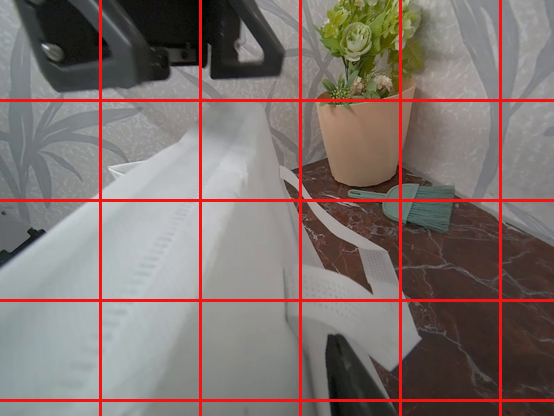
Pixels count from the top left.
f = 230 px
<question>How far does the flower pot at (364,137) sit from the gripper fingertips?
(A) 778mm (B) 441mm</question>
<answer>B</answer>
